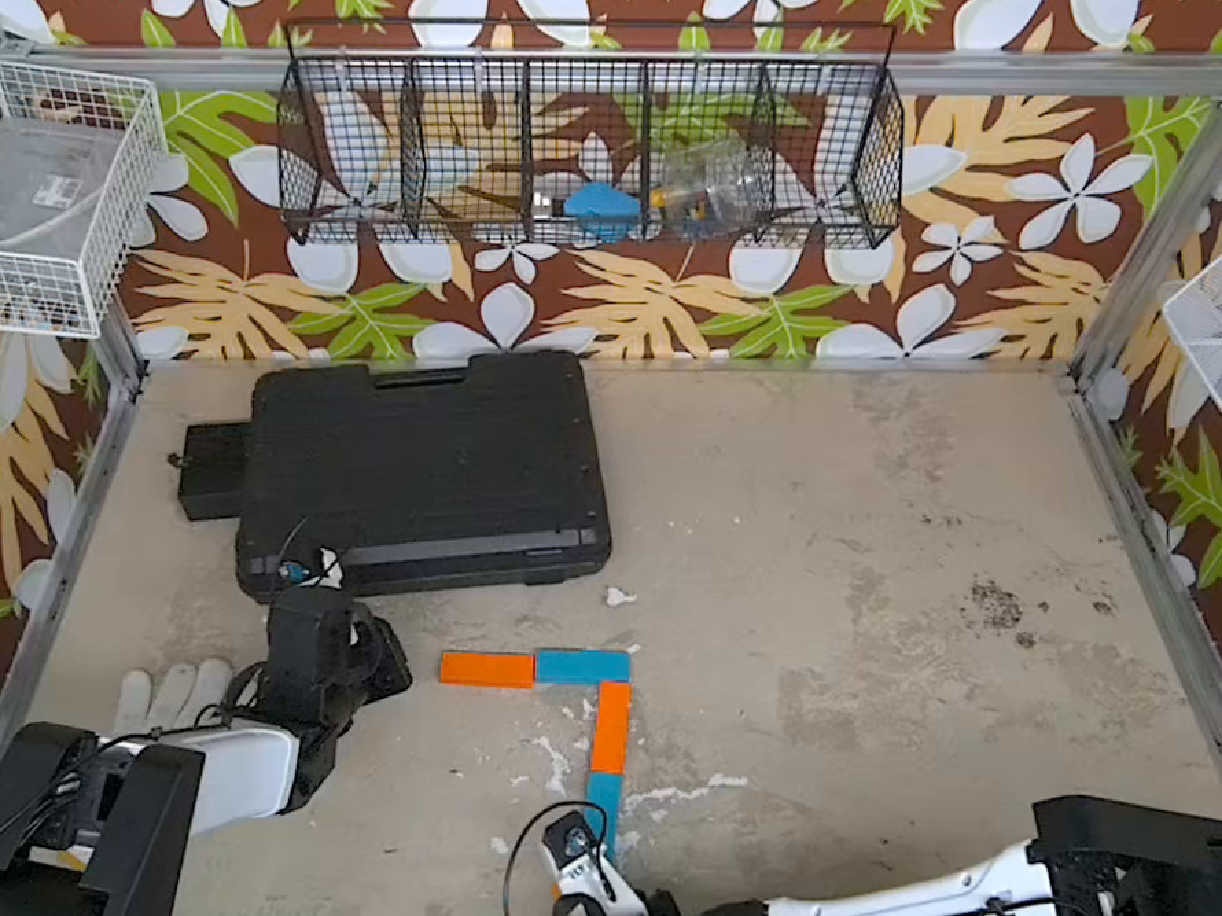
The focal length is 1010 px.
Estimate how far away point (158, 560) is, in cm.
106.5
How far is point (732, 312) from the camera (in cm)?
120.3
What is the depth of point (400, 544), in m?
0.985
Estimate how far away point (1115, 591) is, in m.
1.036
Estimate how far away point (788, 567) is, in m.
1.052
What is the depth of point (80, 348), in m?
1.190
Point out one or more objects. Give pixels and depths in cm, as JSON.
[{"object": "black wire basket", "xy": [468, 132], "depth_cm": 98.0}, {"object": "blue object in basket", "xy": [597, 206], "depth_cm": 96.0}, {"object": "black plastic tool case", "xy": [339, 484], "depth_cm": 101.9}]
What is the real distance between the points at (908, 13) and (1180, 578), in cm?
67.4
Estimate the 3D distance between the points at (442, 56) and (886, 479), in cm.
65.0
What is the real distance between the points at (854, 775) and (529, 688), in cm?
30.9
